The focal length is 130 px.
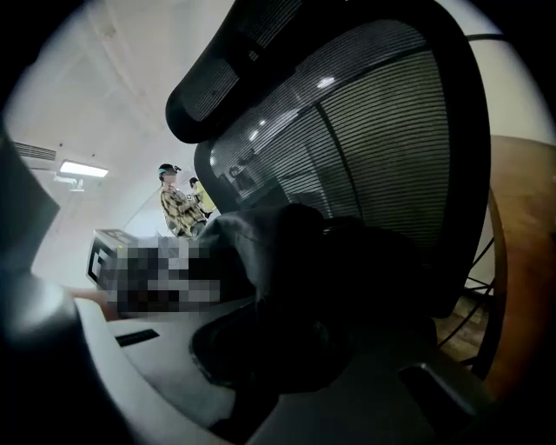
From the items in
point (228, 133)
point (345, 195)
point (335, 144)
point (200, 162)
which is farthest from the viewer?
point (200, 162)

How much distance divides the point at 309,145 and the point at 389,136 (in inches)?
4.13

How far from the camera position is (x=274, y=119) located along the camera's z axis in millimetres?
173

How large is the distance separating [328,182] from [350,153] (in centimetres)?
5.1

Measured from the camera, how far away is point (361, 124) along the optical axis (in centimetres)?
12.0

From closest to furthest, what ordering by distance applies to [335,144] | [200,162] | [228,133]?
[335,144] → [228,133] → [200,162]

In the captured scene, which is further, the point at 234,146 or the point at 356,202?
the point at 234,146

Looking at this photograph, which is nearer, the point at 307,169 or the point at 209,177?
the point at 307,169

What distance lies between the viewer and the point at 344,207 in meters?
0.19

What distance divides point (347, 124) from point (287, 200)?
0.15 metres

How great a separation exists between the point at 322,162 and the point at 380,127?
0.291 feet

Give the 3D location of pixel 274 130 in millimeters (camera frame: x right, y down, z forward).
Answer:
(-9, -151, 184)

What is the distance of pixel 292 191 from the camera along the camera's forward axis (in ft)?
0.74

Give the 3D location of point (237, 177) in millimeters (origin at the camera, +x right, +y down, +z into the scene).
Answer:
(-92, -105, 272)

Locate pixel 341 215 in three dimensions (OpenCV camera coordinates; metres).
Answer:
(0.100, -0.016, 0.199)

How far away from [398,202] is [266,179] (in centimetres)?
21.8

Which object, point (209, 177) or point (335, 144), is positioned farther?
point (209, 177)

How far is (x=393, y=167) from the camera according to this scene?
123 mm

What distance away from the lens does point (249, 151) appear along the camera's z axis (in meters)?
0.23

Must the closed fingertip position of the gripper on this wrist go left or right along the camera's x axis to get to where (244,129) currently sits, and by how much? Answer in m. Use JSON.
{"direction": "left", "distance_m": 0.057}

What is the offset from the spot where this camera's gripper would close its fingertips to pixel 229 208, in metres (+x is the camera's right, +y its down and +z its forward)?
(-0.122, -0.098, 0.221)

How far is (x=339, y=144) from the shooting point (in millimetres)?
149

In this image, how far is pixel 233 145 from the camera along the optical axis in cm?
23.4

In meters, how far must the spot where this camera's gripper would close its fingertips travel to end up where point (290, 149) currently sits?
0.19

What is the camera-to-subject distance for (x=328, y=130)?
14.6 centimetres

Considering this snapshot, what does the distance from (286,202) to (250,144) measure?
12.8 cm
